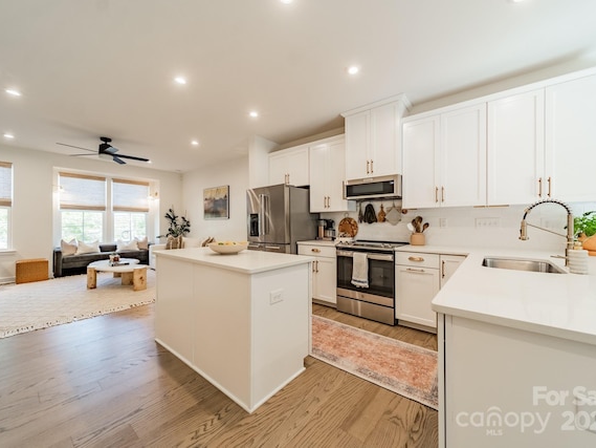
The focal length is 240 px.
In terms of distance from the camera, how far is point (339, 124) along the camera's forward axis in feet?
12.6

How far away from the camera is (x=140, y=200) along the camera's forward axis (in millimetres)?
7199

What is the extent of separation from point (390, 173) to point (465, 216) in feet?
3.37

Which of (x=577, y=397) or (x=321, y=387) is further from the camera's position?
(x=321, y=387)

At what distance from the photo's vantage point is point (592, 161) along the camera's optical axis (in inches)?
79.4

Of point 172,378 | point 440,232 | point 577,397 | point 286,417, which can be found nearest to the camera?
point 577,397

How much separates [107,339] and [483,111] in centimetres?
461

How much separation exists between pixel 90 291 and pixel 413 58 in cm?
581

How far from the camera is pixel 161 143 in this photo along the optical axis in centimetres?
490

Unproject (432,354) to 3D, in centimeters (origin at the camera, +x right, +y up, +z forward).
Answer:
(124, -119, 219)

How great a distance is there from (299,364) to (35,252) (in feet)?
21.6

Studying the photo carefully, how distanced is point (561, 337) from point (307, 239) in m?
3.36

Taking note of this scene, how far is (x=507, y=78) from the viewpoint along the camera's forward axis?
2.56 metres

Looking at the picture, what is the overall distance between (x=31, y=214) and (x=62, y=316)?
370 centimetres

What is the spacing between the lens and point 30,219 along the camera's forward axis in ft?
17.6

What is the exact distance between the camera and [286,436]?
54.7 inches

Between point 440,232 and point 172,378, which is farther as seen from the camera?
point 440,232

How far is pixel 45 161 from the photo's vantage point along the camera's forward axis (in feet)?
18.1

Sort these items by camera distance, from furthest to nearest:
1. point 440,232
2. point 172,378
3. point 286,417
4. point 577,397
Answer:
1. point 440,232
2. point 172,378
3. point 286,417
4. point 577,397

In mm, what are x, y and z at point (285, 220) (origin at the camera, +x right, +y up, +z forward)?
(-177, 51, 3686)

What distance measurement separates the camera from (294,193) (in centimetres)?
377

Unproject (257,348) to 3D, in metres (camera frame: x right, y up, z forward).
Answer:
(-0.26, -0.82, 1.60)
